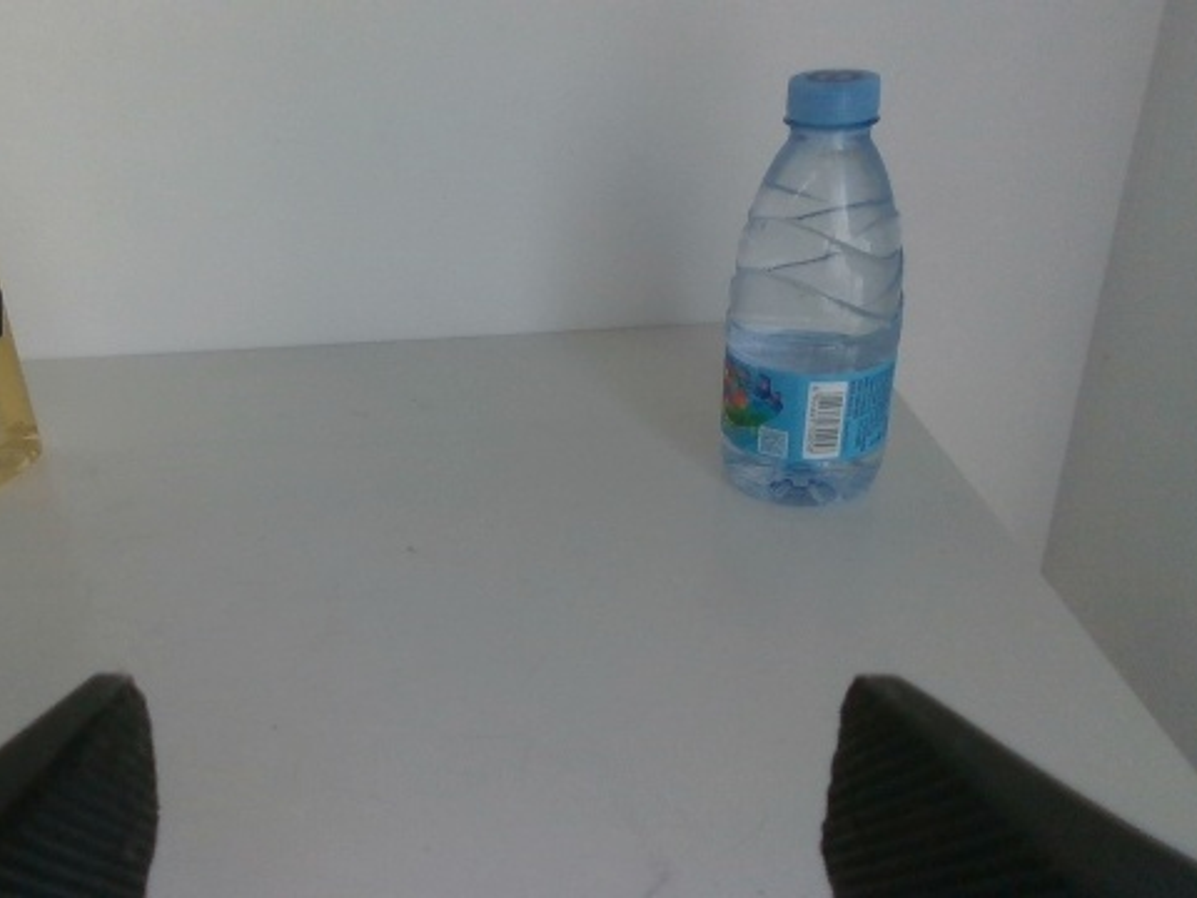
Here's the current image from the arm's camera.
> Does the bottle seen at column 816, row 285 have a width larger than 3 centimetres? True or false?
true
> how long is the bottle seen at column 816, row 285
0.165 metres
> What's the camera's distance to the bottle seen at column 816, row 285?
0.420 metres
